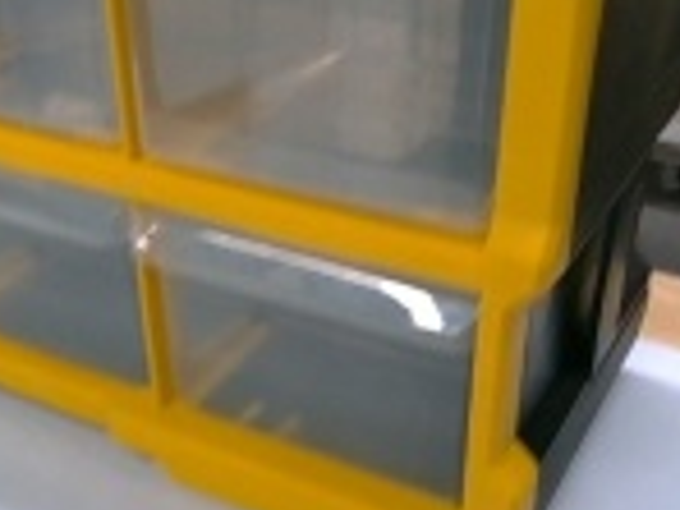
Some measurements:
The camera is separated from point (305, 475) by 32.1cm.
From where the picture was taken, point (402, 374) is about 29.4cm away.
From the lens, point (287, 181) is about 28.4cm away.
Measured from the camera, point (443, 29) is 24.1cm away.
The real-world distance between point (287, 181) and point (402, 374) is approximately 6.6cm.
